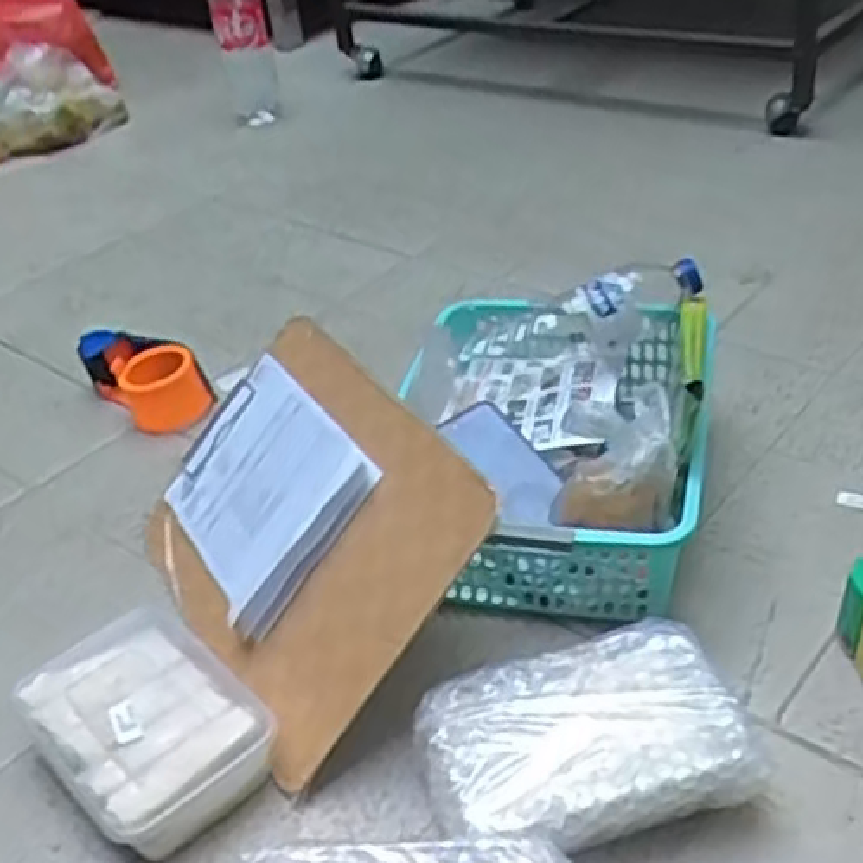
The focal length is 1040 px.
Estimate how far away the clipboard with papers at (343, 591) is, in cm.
76.5
